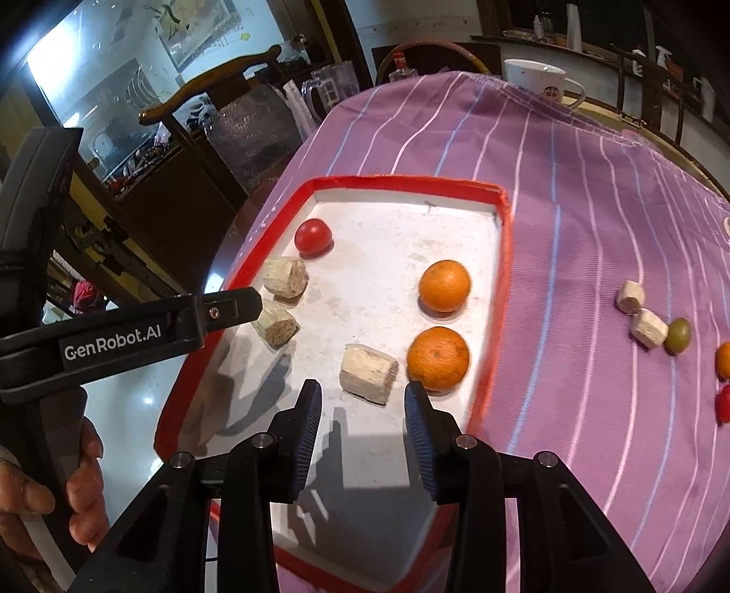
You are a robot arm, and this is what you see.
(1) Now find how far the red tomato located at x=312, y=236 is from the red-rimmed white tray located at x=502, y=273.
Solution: Around 15 centimetres, point to point.
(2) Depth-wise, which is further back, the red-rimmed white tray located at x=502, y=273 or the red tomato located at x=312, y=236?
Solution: The farther one is the red tomato.
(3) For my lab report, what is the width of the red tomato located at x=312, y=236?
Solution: My estimate is 3 centimetres.
